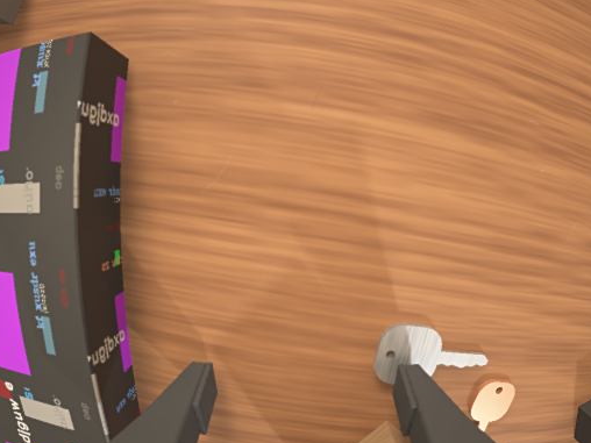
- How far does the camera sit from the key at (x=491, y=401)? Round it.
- Around 14 centimeters.
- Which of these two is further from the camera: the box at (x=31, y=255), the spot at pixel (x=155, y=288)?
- The spot at pixel (x=155, y=288).
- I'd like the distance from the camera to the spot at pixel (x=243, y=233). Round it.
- Around 14 centimeters.
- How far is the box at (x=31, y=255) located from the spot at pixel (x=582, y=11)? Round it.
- Around 27 centimeters.
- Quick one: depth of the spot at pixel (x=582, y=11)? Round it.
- Around 13 centimeters.
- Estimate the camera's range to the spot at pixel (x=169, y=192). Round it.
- Around 14 centimeters.
